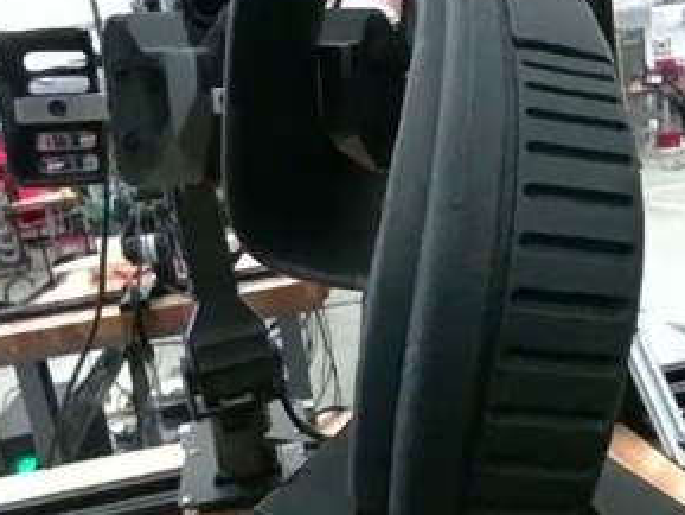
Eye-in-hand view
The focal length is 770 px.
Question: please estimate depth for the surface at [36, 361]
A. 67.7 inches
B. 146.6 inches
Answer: A.

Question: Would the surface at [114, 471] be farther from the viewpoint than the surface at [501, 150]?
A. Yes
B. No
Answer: A.

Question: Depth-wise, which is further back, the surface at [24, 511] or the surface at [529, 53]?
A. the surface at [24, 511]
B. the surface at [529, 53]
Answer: A.

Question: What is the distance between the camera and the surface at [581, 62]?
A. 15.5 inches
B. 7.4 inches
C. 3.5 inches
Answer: C.

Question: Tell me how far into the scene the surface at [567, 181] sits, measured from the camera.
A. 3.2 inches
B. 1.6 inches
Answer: A.

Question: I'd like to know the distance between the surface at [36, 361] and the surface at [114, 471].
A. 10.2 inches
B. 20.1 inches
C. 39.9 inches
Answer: C.

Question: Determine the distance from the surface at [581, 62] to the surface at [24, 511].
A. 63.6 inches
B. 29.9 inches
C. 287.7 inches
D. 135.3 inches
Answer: B.

